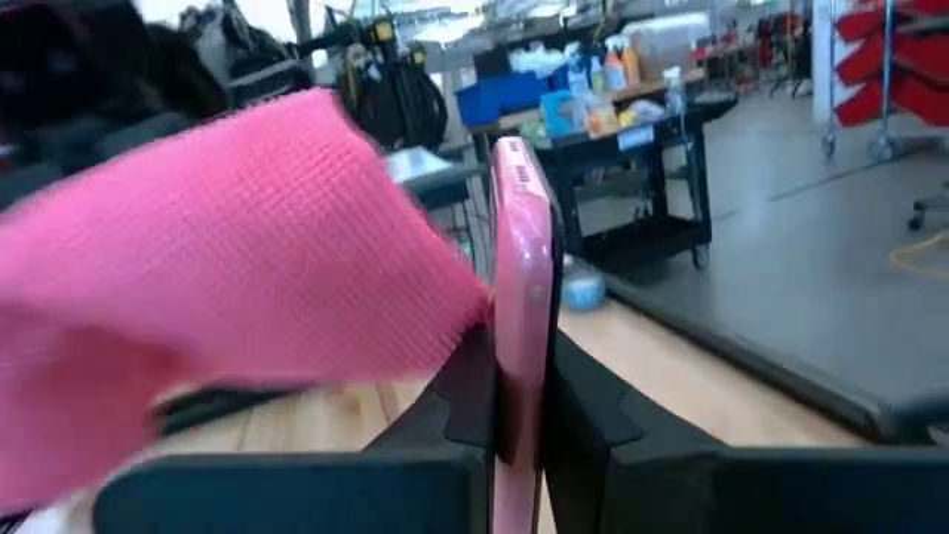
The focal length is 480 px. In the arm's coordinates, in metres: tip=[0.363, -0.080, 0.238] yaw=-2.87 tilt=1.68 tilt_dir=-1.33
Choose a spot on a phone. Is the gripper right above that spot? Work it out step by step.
Phone: at (518, 282)
Where the gripper would land: below the picture
Offset right in the picture: about 0.002 m
Offset up in the picture: about -0.031 m (measured in the arm's xy plane; from this camera angle, the point appears above the landing spot)
Picture right, in the arm's axes = (cos(yaw), sin(yaw)) = (cos(-2.87), sin(-2.87)) = (-0.963, -0.268)
Picture up, in the arm's axes = (-sin(yaw), cos(yaw)) = (0.268, -0.963)
Move = offset right * picture right + offset up * picture up = 0.002 * (-0.963, -0.268) + (-0.031) * (0.268, -0.963) = (-0.010, 0.029) m
Goal = tip + move = (0.363, -0.080) + (-0.010, 0.029) = (0.353, -0.051) m
Distance to move = sqrt((-0.010)^2 + 0.029^2) = 0.031 m
Lined up (within 0.02 m)? 0.031 >= 0.02, so no
